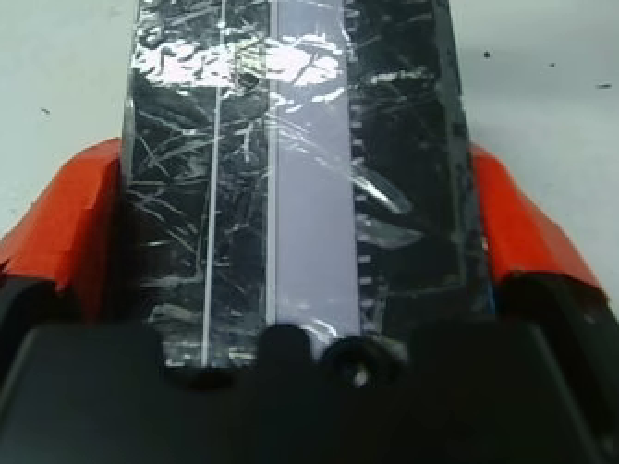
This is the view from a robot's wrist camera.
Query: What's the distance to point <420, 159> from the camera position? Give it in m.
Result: 0.100 m.
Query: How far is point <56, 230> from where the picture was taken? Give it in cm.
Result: 8.8 cm.
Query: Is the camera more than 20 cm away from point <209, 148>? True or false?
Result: False.
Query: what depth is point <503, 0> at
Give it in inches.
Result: 7.5 in.
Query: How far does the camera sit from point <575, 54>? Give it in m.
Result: 0.178 m.
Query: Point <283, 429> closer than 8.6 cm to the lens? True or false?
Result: True.
